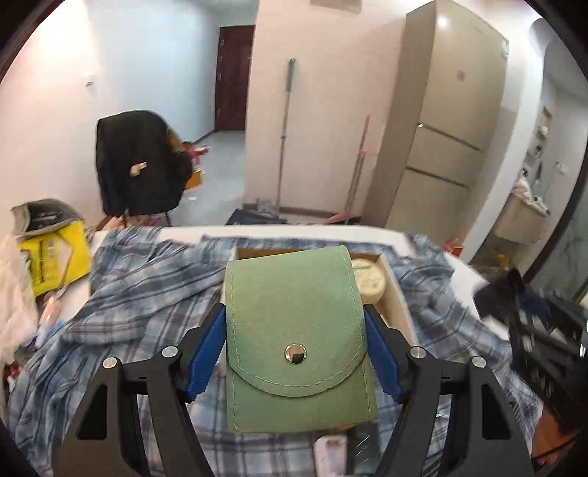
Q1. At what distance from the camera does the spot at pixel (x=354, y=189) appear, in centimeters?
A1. 139.0 centimeters

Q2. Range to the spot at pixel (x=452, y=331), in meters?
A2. 0.271 meters

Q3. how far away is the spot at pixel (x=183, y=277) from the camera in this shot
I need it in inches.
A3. 12.6 inches

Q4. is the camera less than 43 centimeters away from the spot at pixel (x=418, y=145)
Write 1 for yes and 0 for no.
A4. 0

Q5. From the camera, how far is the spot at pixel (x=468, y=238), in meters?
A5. 1.368 meters

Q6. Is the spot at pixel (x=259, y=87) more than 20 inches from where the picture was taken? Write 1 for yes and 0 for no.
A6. 1

